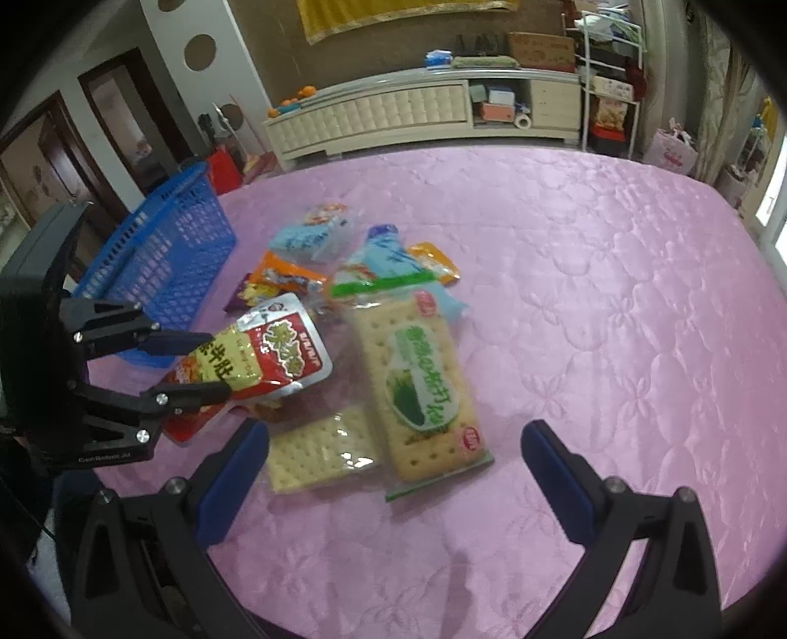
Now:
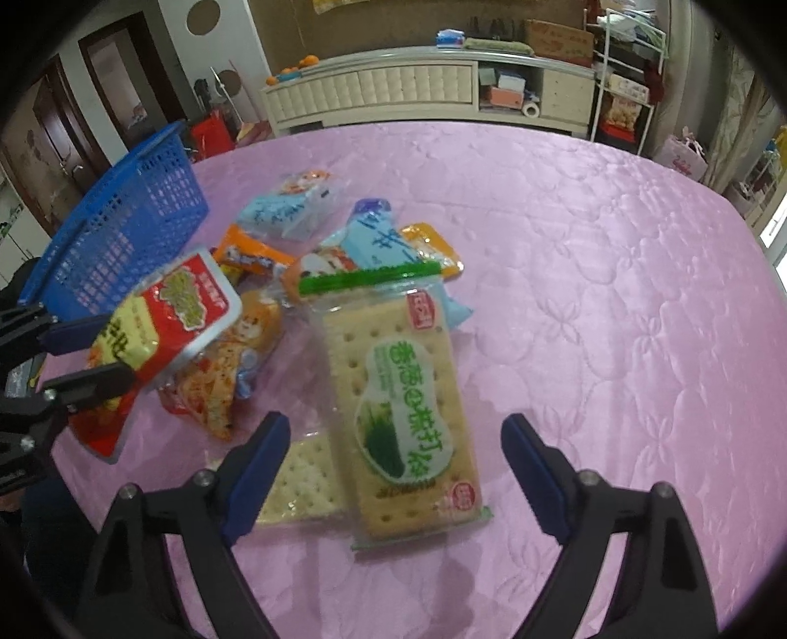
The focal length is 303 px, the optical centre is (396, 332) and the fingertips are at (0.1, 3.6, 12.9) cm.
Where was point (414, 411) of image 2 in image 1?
[428, 374]
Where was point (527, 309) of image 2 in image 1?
[513, 302]
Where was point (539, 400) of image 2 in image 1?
[528, 370]
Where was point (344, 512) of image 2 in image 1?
[378, 465]
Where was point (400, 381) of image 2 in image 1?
[415, 353]
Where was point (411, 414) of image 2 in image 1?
[425, 376]
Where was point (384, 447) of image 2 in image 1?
[408, 402]
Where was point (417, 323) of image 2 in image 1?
[424, 313]
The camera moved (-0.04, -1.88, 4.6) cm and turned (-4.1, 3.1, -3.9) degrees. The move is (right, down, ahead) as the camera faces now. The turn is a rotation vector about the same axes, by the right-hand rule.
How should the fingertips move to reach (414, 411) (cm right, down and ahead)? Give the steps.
Same point in image 1: (428, 374)
Lens distortion: small
With the camera's turn undone = (428, 374) rotated by (4.1, -3.1, 3.9) degrees = (409, 353)
Parallax in y = 353 − 411 = -58 px
Pixels from centre = 353 − 332 = 21 px
Depth = (focal length × move down − pixels from centre × move ahead) ÷ parallax = (303 × (-1.88) − 21 × 4.6) ÷ (-58) = (-569.64 − 96.6) ÷ (-58) = -666.24 ÷ (-58) = 11.5 cm
Right of the camera = (x − centre x) × depth ÷ focal length = (414 − 396) × 11.5 ÷ 303 = 0.7 cm
Down from the camera = (y − centre y) × depth ÷ focal length = (411 − 332) × 11.5 ÷ 303 = 3.0 cm
From the fingertips = (right, down, depth) − fingertips = (0.7, 3.0, 11.5) − (0.1, 3.6, 12.9) = (0.6, -0.6, -1.4) cm
Between the fingers? yes
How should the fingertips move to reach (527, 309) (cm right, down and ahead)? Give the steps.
Same point in image 1: (513, 302)
Lens distortion: small
With the camera's turn undone = (513, 302) rotated by (4.1, -3.1, 3.9) degrees = (498, 288)
Parallax in x = 498 − 527 = -29 px
Pixels from centre = 498 − 396 = 102 px
Depth = (focal length × move right − pixels from centre × move ahead) ÷ parallax = (303 × (-0.04) − 102 × 4.6) ÷ (-29) = (-12.12 − 469.2) ÷ (-29) = -481.32 ÷ (-29) = 16.6 cm
Right of the camera ≈ 7.7 cm
Down from the camera ≈ -1.4 cm
From the fingertips = (right, down, depth) − fingertips = (7.7, -1.4, 16.6) − (0.1, 3.6, 12.9) = (7.6, -5.0, 3.7) cm
Between the fingers? no
